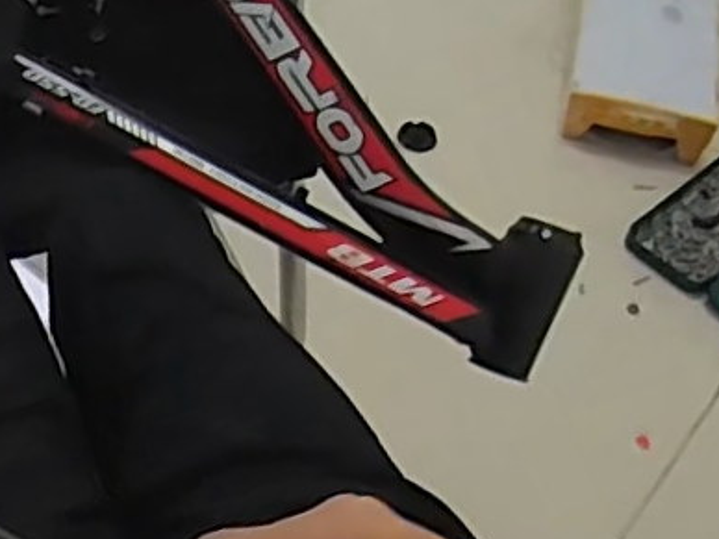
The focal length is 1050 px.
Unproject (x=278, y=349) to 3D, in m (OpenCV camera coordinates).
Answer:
(-0.048, 0.046, 0.608)

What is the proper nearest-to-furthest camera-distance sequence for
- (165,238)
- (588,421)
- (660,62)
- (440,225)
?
(165,238) → (440,225) → (588,421) → (660,62)

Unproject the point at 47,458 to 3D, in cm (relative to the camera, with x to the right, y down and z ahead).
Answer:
(-17.0, 10.3, 55.4)

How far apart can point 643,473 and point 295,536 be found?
1007 mm

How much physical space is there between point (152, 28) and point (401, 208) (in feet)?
1.86

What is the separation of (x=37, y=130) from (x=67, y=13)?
17.7cm

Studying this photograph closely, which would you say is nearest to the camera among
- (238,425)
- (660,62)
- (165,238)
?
(238,425)

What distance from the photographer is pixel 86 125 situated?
29.74 inches

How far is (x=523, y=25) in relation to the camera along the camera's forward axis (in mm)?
1662

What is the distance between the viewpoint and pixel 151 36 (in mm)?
1232

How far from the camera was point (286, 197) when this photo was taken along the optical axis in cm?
78.9

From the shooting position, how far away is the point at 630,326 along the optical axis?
1.32 meters

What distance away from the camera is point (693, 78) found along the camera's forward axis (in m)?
1.47

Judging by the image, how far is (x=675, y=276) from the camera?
1370 mm

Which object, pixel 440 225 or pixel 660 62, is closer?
pixel 440 225

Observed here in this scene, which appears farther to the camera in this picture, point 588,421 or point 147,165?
point 588,421

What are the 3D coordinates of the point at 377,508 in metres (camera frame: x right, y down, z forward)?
(0.004, 0.069, 0.302)

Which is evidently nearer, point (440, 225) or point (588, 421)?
point (440, 225)

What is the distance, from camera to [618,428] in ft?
4.11

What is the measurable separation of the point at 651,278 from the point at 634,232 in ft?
0.25

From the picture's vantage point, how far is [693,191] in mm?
1452

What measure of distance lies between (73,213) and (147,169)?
9.3cm

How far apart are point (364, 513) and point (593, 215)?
1.18 metres
